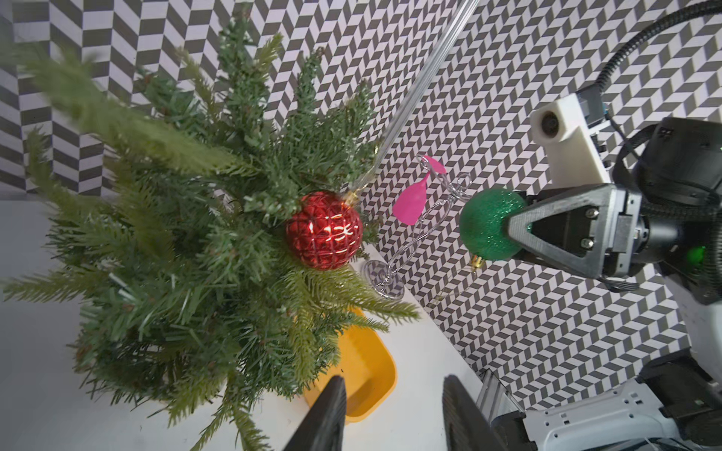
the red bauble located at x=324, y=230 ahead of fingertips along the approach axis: 0.088m.
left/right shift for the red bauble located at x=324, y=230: 0.034m left.
